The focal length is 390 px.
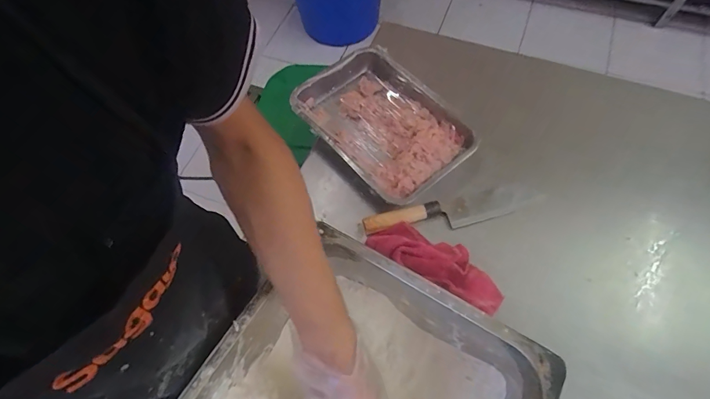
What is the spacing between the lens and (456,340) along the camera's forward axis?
510mm

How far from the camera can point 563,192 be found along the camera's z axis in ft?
2.79

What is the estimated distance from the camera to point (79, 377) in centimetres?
26.4

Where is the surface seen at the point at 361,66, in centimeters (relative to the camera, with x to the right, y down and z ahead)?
(1.2, -26.2, 77.1)

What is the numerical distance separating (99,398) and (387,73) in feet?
2.17

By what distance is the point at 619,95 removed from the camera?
764 millimetres

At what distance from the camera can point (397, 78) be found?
75.2 centimetres

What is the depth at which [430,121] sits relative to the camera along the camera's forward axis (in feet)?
2.33

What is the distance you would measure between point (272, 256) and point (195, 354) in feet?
0.53

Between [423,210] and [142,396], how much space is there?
1.448ft

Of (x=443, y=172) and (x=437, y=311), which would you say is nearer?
(x=437, y=311)

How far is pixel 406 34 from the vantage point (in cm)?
85.2

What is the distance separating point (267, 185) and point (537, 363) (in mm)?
332

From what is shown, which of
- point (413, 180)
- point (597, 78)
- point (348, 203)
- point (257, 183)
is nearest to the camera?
point (257, 183)

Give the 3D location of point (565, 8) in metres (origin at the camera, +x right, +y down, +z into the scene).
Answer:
(1.259, -1.138, 2.341)

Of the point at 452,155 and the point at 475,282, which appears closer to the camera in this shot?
the point at 475,282

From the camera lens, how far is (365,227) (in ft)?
2.08

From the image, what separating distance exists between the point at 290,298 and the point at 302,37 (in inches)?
81.86

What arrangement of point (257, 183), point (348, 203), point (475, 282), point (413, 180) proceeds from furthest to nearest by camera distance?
point (348, 203) > point (413, 180) > point (475, 282) > point (257, 183)

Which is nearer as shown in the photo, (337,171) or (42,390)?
(42,390)

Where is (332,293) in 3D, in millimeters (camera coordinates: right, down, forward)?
(-23, 96, 399)

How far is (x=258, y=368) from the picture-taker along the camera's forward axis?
1.708 ft

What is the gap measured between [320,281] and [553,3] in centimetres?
262.6
